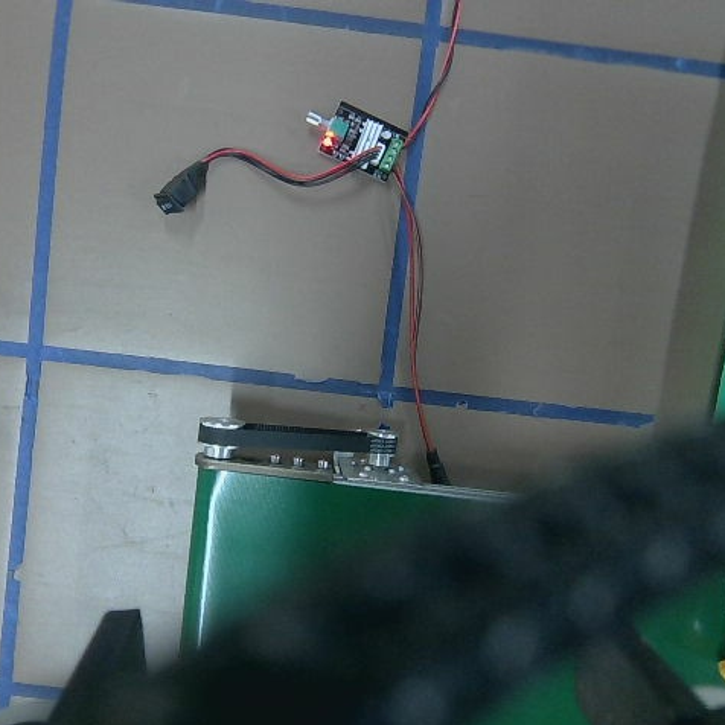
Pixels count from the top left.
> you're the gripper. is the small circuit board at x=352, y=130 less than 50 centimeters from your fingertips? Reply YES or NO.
YES
